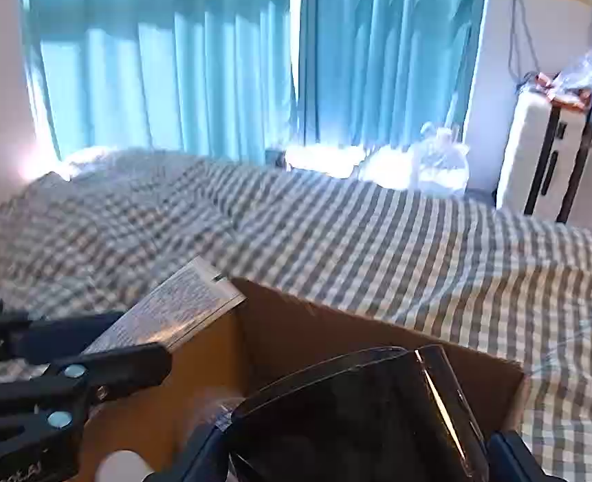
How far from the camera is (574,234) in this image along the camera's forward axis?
0.467 m

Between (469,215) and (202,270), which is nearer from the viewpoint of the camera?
(202,270)

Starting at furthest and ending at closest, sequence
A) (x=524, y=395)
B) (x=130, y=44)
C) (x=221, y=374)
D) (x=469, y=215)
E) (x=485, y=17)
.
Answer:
(x=485, y=17) → (x=130, y=44) → (x=469, y=215) → (x=221, y=374) → (x=524, y=395)

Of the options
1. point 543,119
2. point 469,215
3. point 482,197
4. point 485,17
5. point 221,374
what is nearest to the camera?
point 221,374

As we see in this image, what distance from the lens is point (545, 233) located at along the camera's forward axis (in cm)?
47.1

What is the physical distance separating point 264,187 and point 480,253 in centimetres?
32.0

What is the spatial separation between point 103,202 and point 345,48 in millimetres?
1930

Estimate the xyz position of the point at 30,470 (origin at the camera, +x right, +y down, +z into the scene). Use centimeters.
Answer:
(-7.3, 5.4, 8.3)

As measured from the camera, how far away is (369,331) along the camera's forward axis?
0.260 metres

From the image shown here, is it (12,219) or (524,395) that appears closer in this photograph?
(524,395)

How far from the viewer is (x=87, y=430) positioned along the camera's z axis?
0.210 m

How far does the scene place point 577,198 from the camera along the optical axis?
1.578m

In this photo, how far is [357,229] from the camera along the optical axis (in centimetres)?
51.4

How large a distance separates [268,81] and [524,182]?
1266 millimetres

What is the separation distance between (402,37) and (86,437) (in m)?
2.223

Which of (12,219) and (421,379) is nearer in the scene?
(421,379)

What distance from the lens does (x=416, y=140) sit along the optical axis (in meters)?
2.261

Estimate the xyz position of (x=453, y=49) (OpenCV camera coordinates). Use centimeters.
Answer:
(76.1, -103.1, 194.2)

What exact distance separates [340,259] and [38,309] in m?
0.329

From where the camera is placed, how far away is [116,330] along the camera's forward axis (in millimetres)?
170

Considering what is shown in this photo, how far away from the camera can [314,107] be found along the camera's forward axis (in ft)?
7.643

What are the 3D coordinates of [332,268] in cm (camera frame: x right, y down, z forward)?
(4.0, 3.0, 46.4)

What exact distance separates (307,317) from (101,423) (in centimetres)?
15.2
